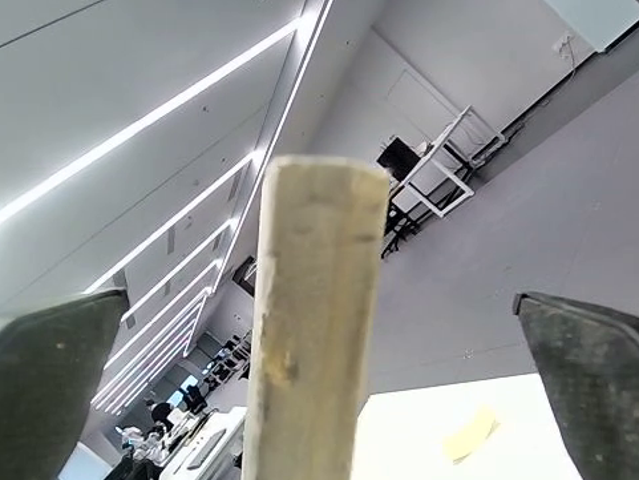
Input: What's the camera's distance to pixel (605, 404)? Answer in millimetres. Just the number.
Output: 67
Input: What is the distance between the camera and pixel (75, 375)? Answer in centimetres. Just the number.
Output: 7.6
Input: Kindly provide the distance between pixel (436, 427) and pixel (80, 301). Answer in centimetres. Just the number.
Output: 55.6
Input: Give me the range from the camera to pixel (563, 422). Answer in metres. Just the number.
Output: 0.079
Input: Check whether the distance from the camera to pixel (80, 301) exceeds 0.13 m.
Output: No.
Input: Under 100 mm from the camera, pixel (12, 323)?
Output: Yes.
